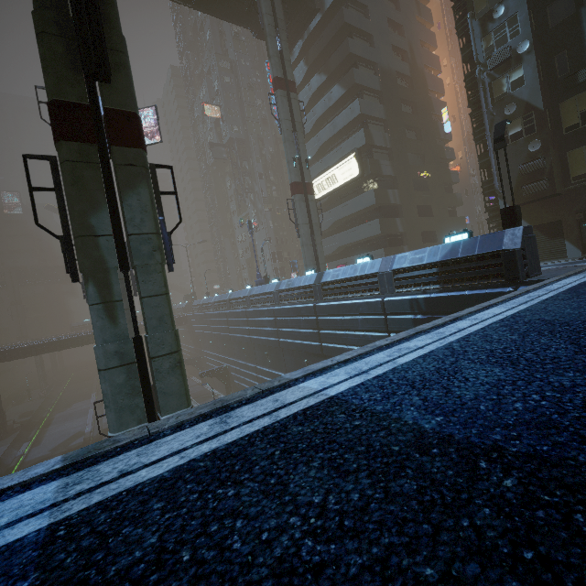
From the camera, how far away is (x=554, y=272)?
11781mm

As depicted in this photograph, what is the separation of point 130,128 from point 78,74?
67.2 inches

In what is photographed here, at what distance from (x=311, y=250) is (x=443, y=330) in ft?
68.1

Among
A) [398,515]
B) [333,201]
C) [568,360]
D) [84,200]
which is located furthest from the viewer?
[333,201]

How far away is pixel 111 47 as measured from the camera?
27.9ft

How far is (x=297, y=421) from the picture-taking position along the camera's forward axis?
103 inches

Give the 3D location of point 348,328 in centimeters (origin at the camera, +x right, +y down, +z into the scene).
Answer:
(341, 217, 1802)

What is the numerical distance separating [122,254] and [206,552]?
8.93 metres

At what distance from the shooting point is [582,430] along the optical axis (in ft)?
5.93

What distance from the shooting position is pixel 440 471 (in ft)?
5.49

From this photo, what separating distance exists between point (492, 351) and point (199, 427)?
3484 mm

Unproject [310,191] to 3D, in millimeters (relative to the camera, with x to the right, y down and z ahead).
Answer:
(1573, -8913, 25812)

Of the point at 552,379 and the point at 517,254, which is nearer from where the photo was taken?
the point at 552,379

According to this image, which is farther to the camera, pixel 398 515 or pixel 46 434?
pixel 46 434

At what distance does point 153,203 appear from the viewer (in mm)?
8867

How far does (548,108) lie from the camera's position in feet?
58.9

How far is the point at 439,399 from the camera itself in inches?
100

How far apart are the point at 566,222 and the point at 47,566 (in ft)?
84.5

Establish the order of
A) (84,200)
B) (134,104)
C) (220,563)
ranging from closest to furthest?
(220,563) → (84,200) → (134,104)

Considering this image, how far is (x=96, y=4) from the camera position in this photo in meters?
8.14

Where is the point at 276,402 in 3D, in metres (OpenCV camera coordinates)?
(-0.18, 1.17, 3.14)

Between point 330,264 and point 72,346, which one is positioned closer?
point 330,264

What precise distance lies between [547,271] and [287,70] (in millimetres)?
25272
